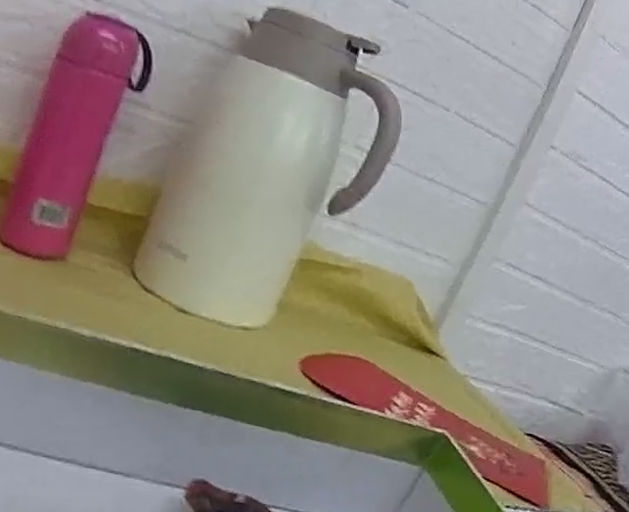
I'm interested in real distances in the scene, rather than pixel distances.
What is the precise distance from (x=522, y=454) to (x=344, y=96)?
0.335 meters

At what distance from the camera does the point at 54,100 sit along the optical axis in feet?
1.749

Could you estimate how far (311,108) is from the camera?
57.2 cm

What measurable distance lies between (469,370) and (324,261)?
0.921 feet

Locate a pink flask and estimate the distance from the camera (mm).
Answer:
(72,137), 541 mm

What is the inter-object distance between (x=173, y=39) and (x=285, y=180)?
17.0cm

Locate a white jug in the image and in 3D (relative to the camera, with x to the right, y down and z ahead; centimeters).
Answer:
(258, 176), at (-4.3, -6.3, 57.3)

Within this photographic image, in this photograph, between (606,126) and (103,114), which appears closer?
(103,114)

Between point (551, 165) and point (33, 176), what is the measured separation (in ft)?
1.881

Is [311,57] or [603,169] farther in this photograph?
[603,169]

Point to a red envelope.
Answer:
(426, 413)

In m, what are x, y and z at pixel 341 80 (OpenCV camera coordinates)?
(0.023, -0.142, 0.578)

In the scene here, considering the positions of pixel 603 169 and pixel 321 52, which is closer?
pixel 321 52

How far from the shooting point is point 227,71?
583 millimetres

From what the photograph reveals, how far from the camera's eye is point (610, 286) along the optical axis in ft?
3.094

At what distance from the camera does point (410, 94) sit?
728 mm

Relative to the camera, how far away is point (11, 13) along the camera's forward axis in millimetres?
554

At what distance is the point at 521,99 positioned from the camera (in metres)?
0.780

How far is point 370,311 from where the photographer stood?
0.758 meters

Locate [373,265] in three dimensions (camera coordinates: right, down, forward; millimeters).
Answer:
(63, 10, 781)
